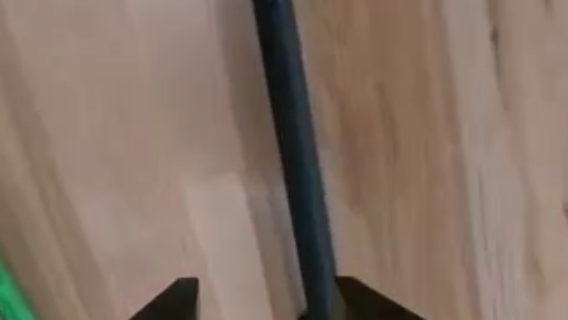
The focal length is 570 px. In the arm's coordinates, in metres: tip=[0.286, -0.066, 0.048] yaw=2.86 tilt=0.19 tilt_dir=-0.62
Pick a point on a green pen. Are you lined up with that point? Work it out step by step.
Green pen: pixel (2, 292)
Where the gripper would land: (289, 211)
Offset right in the image ≈ -0.090 m
Offset up in the image ≈ -0.031 m
Image right, in the arm's axes = (cos(yaw), sin(yaw)) = (cos(2.86), sin(2.86)) = (-0.961, 0.278)
Image up, in the arm's axes = (-sin(yaw), cos(yaw)) = (-0.278, -0.961)
Move = offset right × image right + offset up × image up = -0.090 × (-0.961, 0.278) + (-0.031) × (-0.278, -0.961) = (0.095, 0.005) m
New position = tip + move = (0.286, -0.066) + (0.095, 0.005) = (0.381, -0.061) m
Distance to move = √(0.095² + 0.005²) = 0.095 m
Lined up (within 0.02 m)? 0.095 ≥ 0.02, so no
